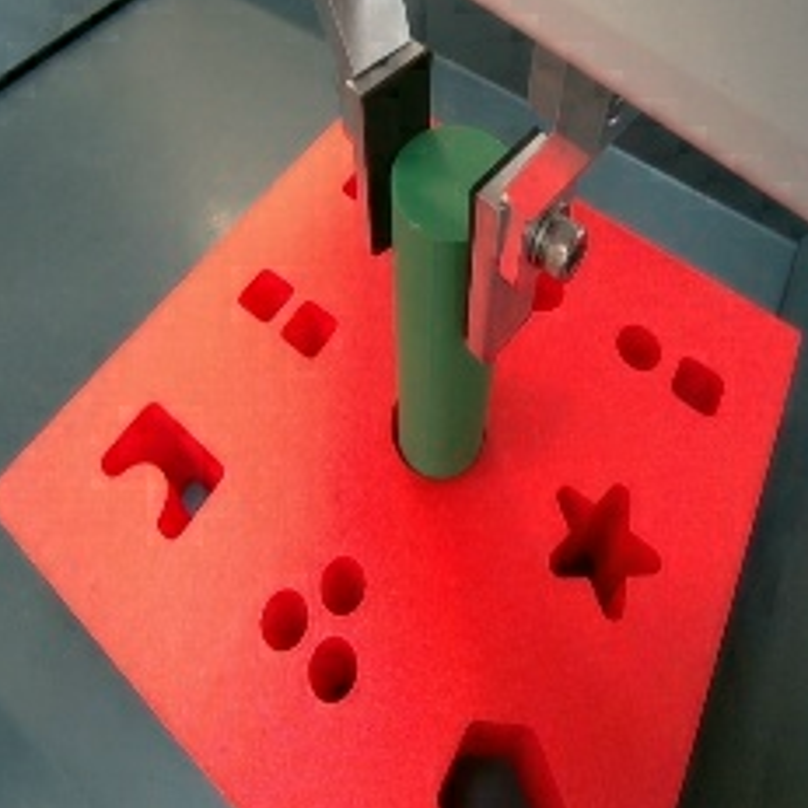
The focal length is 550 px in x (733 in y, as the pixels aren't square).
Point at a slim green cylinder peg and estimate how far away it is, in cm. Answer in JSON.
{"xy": [442, 390], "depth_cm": 16.4}
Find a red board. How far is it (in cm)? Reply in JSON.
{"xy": [334, 624], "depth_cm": 17.5}
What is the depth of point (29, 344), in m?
0.286
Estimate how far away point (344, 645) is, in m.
0.175
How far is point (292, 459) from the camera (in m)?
0.200
